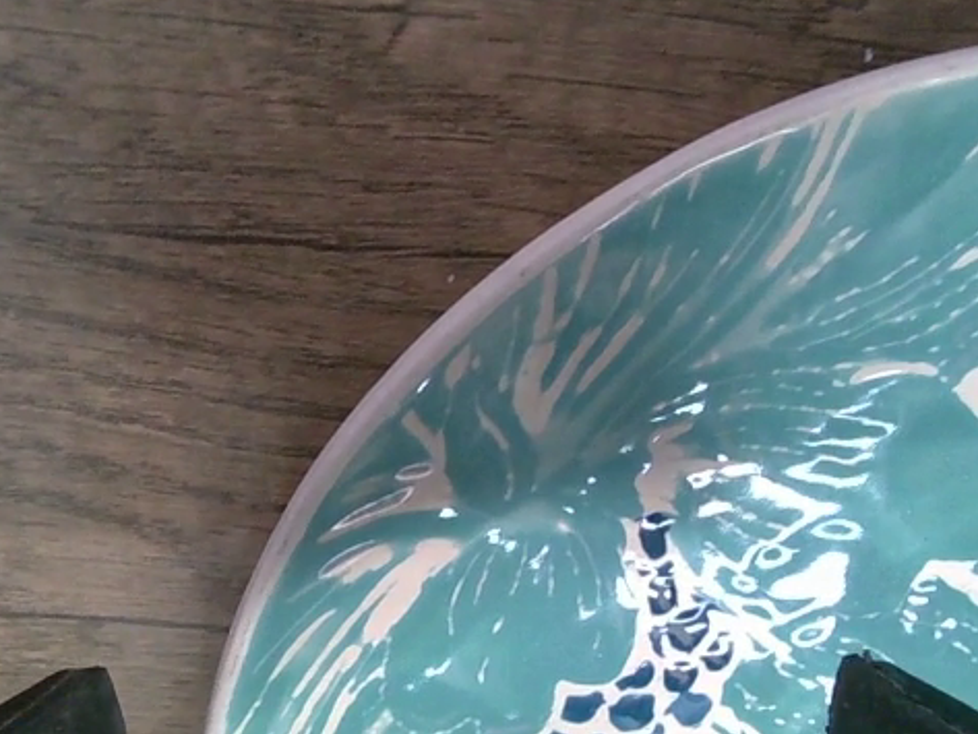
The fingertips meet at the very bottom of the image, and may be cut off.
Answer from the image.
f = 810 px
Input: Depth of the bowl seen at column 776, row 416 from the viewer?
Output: about 0.106m
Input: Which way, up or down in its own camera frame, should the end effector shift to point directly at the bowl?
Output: up
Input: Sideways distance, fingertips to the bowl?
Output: 0.040m right
